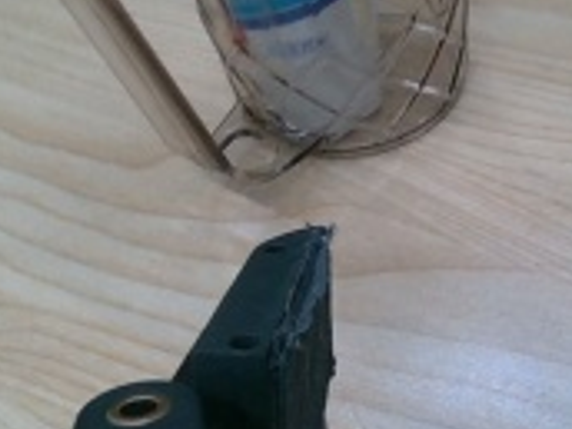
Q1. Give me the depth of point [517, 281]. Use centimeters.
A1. Approx. 16.7 centimeters

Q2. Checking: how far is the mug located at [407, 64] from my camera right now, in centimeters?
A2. Approx. 18.8 centimeters

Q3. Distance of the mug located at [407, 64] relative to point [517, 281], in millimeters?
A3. Approx. 63 millimeters

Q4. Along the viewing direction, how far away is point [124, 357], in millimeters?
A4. Approx. 184 millimeters

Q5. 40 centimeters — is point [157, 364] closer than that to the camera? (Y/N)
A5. Y

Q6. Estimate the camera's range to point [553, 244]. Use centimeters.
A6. Approx. 17.1 centimeters

